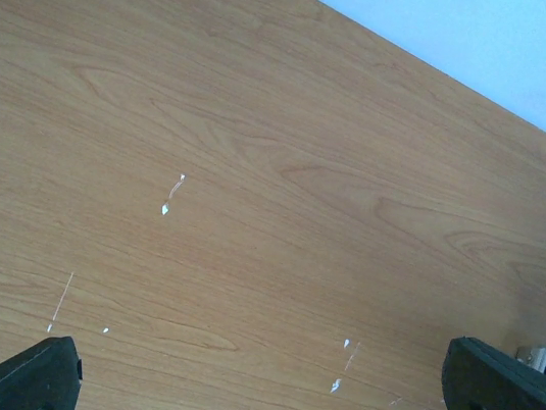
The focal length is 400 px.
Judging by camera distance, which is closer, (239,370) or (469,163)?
(239,370)

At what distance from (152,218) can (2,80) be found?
16.4cm

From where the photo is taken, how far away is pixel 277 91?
1.327 ft

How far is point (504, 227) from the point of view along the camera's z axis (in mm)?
473

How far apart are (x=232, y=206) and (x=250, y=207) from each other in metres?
0.017

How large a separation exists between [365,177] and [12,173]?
32.1cm

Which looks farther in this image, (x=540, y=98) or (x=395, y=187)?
(x=540, y=98)

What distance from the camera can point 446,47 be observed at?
1.541 feet

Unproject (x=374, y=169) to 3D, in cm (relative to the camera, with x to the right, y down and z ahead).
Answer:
(10.6, -3.7, 42.6)

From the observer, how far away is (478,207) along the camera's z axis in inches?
18.34

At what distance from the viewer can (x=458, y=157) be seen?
47.2 centimetres

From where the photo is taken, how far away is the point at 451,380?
0.093 meters

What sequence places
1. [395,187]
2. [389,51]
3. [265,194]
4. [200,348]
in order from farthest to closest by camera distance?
[389,51], [395,187], [265,194], [200,348]

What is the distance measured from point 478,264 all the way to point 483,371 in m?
0.412

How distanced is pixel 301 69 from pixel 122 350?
0.316m

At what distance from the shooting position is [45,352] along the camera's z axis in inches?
3.09

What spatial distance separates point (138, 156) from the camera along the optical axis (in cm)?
34.1

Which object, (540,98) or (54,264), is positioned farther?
(540,98)

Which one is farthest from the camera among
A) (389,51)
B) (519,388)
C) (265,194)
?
(389,51)

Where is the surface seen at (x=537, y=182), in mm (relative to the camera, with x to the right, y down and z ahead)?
(332, -29, 510)

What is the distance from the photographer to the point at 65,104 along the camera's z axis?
32.9 cm

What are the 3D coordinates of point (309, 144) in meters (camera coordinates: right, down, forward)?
(0.037, -0.061, 0.405)

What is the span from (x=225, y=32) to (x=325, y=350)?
32.1 centimetres
